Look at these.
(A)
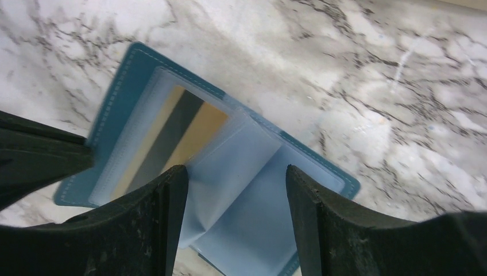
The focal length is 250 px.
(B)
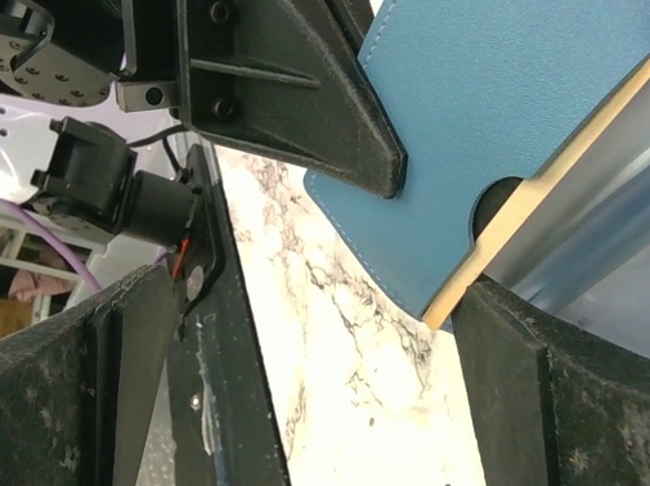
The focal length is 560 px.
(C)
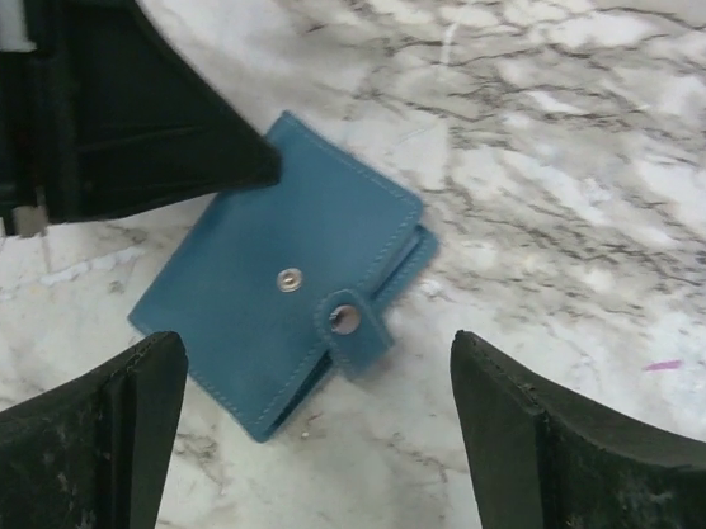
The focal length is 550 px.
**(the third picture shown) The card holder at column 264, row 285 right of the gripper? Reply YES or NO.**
NO

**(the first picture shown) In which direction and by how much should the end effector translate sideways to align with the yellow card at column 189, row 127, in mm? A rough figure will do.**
Left: 26 mm

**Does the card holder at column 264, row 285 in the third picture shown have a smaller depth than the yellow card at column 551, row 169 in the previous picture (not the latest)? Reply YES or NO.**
NO

